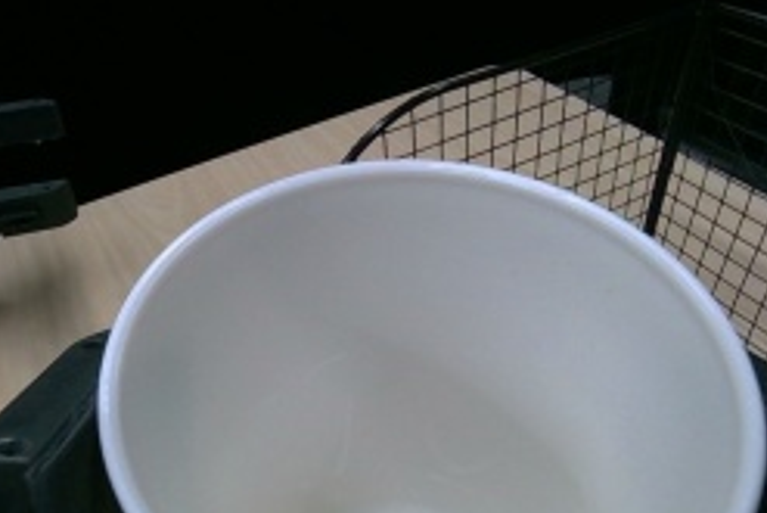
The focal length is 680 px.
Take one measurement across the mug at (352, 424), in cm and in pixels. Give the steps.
True span ≈ 6.2 cm
Endpoints: (100, 424), (765, 424)
Span in pixels = 765 − 100 = 665 px
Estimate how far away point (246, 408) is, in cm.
9.6
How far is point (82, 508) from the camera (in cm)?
7.1
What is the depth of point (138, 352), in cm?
7.2
